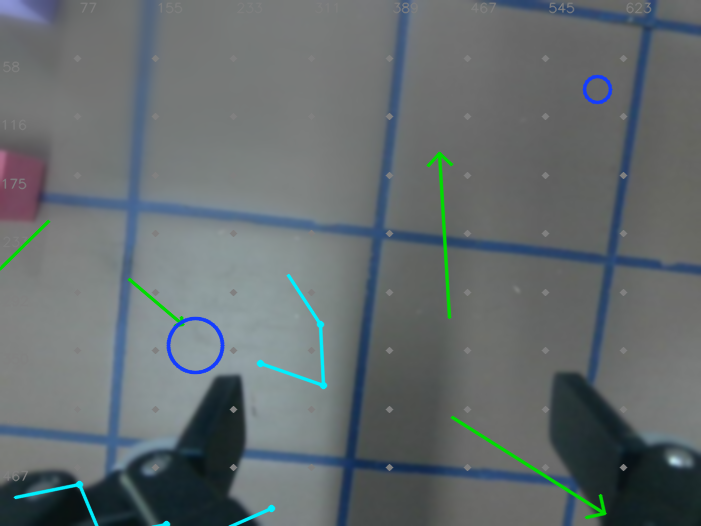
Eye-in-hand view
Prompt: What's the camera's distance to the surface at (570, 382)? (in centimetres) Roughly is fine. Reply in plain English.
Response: The camera is 13 cm from the surface at (570, 382).

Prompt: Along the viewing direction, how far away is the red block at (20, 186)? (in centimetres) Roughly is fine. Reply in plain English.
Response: It's roughly 46 cm from the lens.

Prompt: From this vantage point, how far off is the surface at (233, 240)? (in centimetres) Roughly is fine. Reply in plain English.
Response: The camera is 50 cm from the surface at (233, 240).

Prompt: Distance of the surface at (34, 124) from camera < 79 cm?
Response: Yes.

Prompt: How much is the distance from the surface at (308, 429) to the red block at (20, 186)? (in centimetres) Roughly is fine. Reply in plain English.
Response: approx 36 cm

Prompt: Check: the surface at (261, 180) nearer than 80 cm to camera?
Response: Yes.

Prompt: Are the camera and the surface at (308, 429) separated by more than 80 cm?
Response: No.

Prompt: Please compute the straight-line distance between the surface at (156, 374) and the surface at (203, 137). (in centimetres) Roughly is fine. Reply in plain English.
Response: Around 24 cm, point to point.

